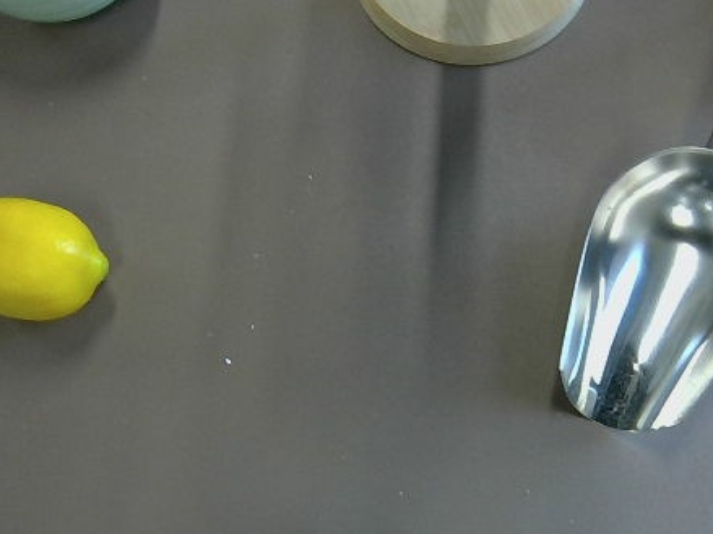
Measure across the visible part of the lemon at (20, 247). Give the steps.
True size ≈ 6.2 cm
Edges: (4, 315), (33, 200)
Size in the image = √((33 − 4)² + (315 − 200)²) = 119 px
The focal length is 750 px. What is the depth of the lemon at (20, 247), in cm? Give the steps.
Distance = focal length × true size / size in the image = 750 × 6.2 / 119 = 39.1 cm
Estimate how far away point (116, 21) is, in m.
0.472
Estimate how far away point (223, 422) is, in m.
0.409
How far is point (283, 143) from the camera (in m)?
0.447
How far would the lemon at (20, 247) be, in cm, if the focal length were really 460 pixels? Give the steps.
Distance = focal length × true size / size in the image = 460 × 6.2 / 119 = 24.0 cm
